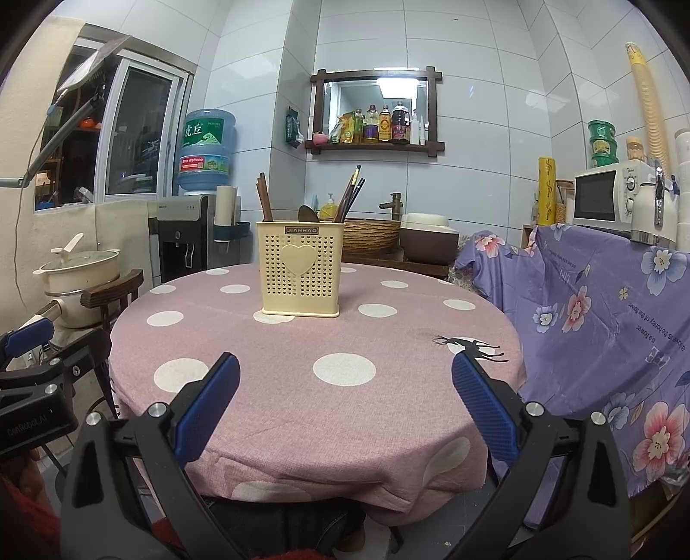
What's the depth to the cream utensil caddy at (x=300, y=269)? Answer in a sentence.
The cream utensil caddy at (x=300, y=269) lies at roughly 0.418 m from the camera.

How much distance separates the camera from the surface at (x=133, y=284)? Answer in a sentence.
The camera is separated from the surface at (x=133, y=284) by 0.543 m.

For this image, determine the depth of the surface at (x=371, y=500). Answer in a sentence.
The z-distance from the camera to the surface at (x=371, y=500) is 0.173 m.

Compute the depth of the surface at (x=236, y=351) in camera coordinates. Answer in a sentence.
The camera is separated from the surface at (x=236, y=351) by 0.310 m.

What depth does the camera see the surface at (x=130, y=324) at? Answer in a sentence.
By my estimate, the surface at (x=130, y=324) is 0.332 m from the camera.

